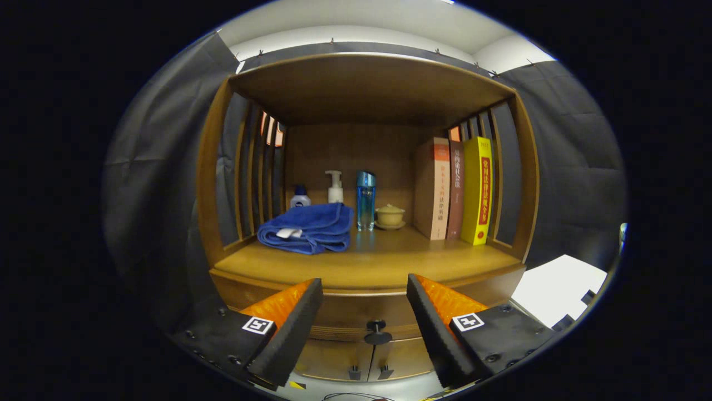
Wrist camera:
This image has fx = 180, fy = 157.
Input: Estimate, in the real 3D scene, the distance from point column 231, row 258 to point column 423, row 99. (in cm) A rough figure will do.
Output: roughly 57 centimetres
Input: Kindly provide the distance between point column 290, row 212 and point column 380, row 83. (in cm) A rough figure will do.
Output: roughly 38 centimetres
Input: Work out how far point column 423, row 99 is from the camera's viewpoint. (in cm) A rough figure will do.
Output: roughly 34 centimetres
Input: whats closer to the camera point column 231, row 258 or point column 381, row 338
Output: point column 381, row 338
